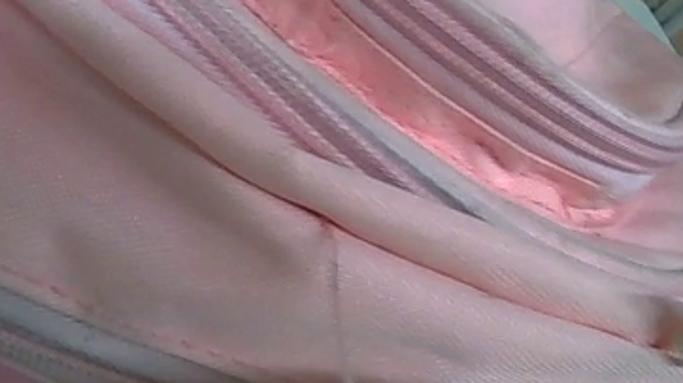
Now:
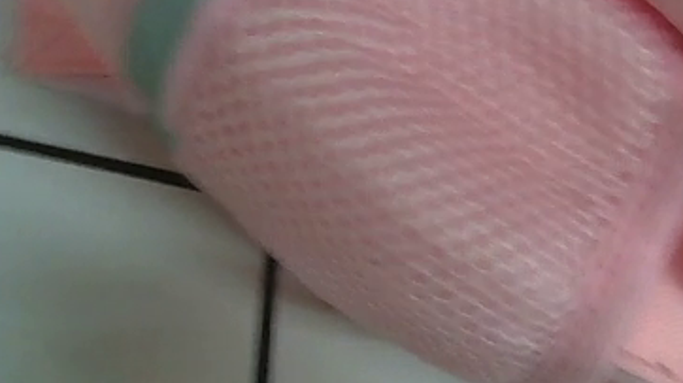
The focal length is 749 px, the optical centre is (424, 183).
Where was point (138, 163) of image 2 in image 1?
out of view
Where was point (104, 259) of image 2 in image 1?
out of view
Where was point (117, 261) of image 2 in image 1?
out of view
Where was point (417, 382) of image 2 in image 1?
out of view
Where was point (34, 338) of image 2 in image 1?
out of view
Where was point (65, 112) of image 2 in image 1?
out of view
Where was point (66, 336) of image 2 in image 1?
out of view
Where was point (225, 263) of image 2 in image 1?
out of view
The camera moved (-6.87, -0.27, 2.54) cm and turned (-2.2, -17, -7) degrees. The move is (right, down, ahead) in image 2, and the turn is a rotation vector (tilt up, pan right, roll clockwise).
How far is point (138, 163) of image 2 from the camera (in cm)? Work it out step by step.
Match in image 1: out of view, so can't triangulate
Depth ≈ 17.6 cm
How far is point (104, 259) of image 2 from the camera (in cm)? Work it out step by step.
Match in image 1: out of view, so can't triangulate
Depth ≈ 16.2 cm
